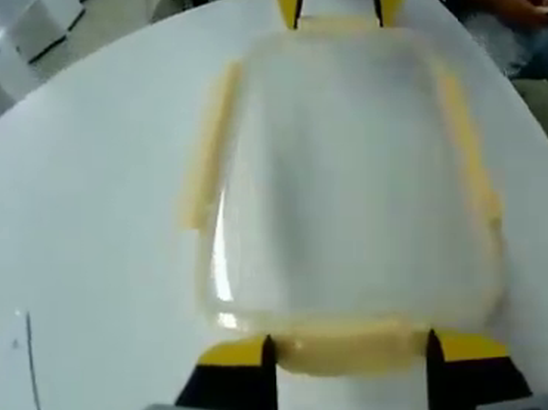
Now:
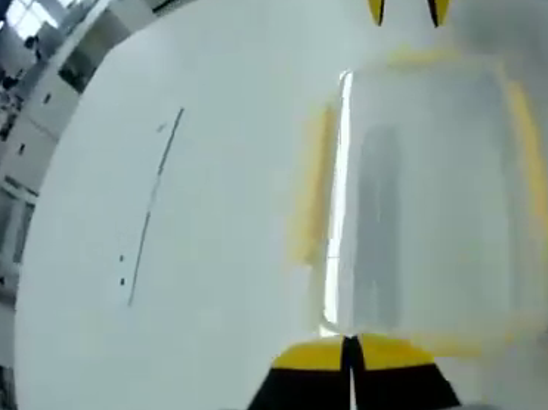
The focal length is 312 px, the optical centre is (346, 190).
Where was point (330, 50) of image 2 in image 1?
[182, 251]
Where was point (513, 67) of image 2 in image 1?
[491, 268]
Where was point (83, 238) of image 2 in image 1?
out of view
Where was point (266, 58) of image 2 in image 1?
[98, 249]
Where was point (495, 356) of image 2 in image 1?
out of view
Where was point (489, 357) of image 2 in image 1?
out of view
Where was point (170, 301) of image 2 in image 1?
out of view
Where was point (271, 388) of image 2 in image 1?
on the gripper
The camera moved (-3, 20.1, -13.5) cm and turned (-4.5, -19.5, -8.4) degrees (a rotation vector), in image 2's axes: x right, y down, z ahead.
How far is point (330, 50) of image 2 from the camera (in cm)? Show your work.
In image 1: (182, 251)
Lens distortion: too large to triangulate
Depth by eye ≈ 38.4 cm
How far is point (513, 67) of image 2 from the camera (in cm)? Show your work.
In image 1: (491, 268)
Lens distortion: too large to triangulate
Depth by eye ≈ 29.7 cm
